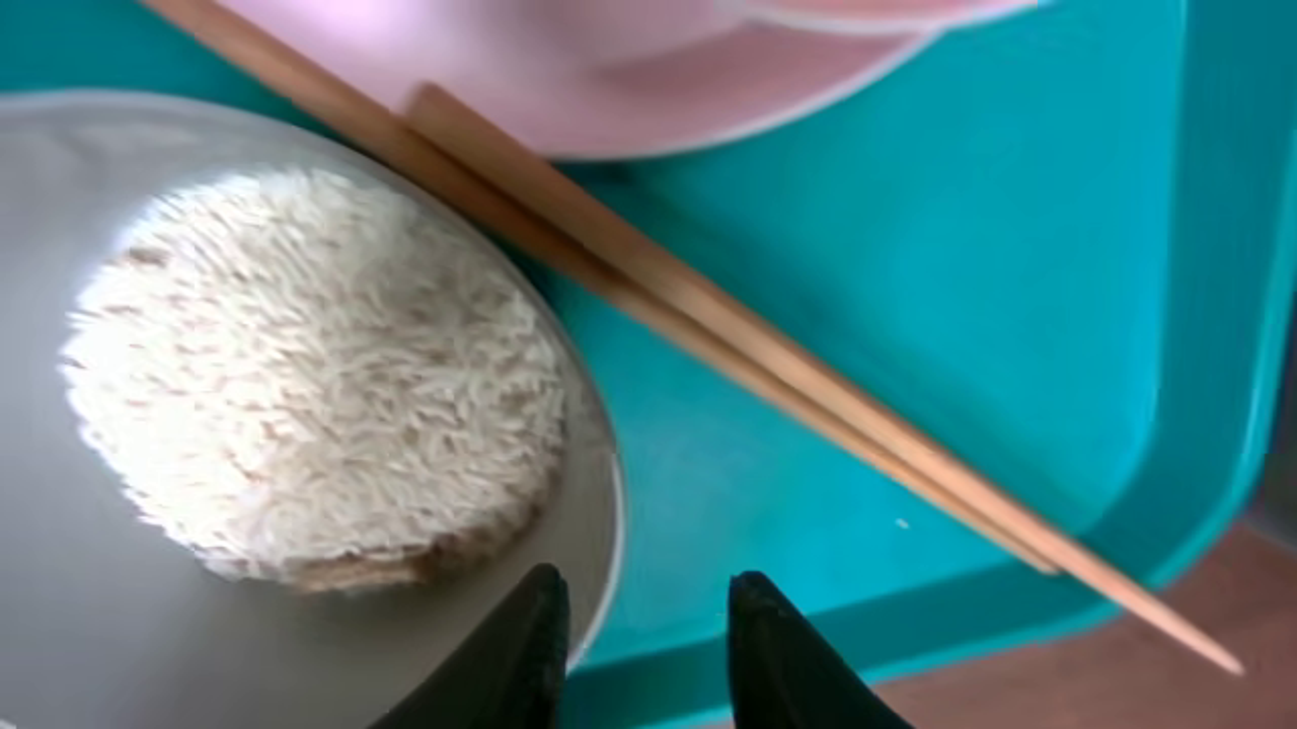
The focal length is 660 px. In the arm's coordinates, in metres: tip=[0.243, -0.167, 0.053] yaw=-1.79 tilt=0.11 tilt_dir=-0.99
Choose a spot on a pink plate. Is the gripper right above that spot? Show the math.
Pink plate: at (611, 79)
Going straight down, the gripper lands at: (628, 419)
Error right in the picture ≈ -0.004 m
Error up in the picture ≈ 0.071 m
Picture right, in the arm's axes = (cos(yaw), sin(yaw)) = (cos(-1.79), sin(-1.79)) = (-0.217, -0.976)
Picture up, in the arm's axes = (-sin(yaw), cos(yaw)) = (0.976, -0.217)
Move = error right × picture right + error up × picture up = -0.004 × (-0.217, -0.976) + 0.071 × (0.976, -0.217) = (0.070, -0.012) m
New position = tip + move = (0.243, -0.167) + (0.070, -0.012) = (0.313, -0.179) m
Length of the move = √(0.070² + (-0.012)²) = 0.071 m
Lined up (within 0.02 m)? 0.071 ≥ 0.02, so no
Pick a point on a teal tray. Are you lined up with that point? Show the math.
Teal tray: at (1006, 231)
Going straight down, the gripper lands at: (628, 419)
Error right in the picture ≈ 0.080 m
Error up in the picture ≈ 0.044 m
Picture right, in the arm's axes = (cos(yaw), sin(yaw)) = (cos(-1.79), sin(-1.79)) = (-0.217, -0.976)
Picture up, in the arm's axes = (-sin(yaw), cos(yaw)) = (0.976, -0.217)
Move = error right × picture right + error up × picture up = 0.080 × (-0.217, -0.976) + 0.044 × (0.976, -0.217) = (0.026, -0.088) m
New position = tip + move = (0.243, -0.167) + (0.026, -0.088) = (0.269, -0.255) m
Length of the move = √(0.026² + (-0.088)²) = 0.092 m
Lined up (within 0.02 m)? 0.092 ≥ 0.02, so no
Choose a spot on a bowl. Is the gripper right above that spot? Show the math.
Bowl: at (146, 644)
Going straight down, the gripper lands at: (628, 419)
Error right in the picture ≈ -0.096 m
Error up in the picture ≈ -0.033 m
Picture right, in the arm's axes = (cos(yaw), sin(yaw)) = (cos(-1.79), sin(-1.79)) = (-0.217, -0.976)
Picture up, in the arm's axes = (-sin(yaw), cos(yaw)) = (0.976, -0.217)
Move = error right × picture right + error up × picture up = -0.096 × (-0.217, -0.976) + (-0.033) × (0.976, -0.217) = (-0.011, 0.101) m
New position = tip + move = (0.243, -0.167) + (-0.011, 0.101) = (0.232, -0.066) m
Length of the move = √((-0.011)² + 0.101²) = 0.102 m
Lined up (within 0.02 m)? 0.102 ≥ 0.02, so no
